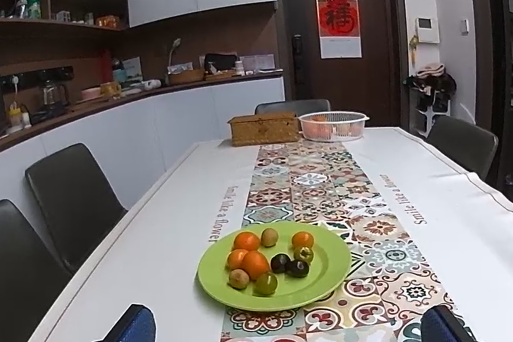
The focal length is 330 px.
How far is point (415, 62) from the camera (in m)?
2.210
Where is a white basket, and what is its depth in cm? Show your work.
Location: (322, 126)
Edge pixels: (301, 126), (364, 126)
Apparent span = 364 − 301 = 63 px
True span ≈ 23.8 cm
Distance from the camera = focal length × true span ÷ apparent span = 330 × 23.8 ÷ 63 = 124.7 cm
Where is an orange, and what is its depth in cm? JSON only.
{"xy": [254, 262], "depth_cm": 43.5}
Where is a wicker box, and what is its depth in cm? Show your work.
Location: (263, 129)
Edge pixels: (231, 131), (298, 126)
Apparent span = √((298 − 231)² + (131 − 126)²) = 67 px
True span ≈ 25.3 cm
Distance from the camera = focal length × true span ÷ apparent span = 330 × 25.3 ÷ 67 = 124.6 cm
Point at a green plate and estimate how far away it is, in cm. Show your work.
Location: (331, 265)
Edge pixels: (197, 275), (350, 258)
Apparent span = √((350 − 197)² + (275 − 258)²) = 154 px
True span ≈ 22.0 cm
Distance from the camera = focal length × true span ÷ apparent span = 330 × 22.0 ÷ 154 = 47.1 cm
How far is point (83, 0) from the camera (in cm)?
140.9
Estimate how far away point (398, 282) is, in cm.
42.3
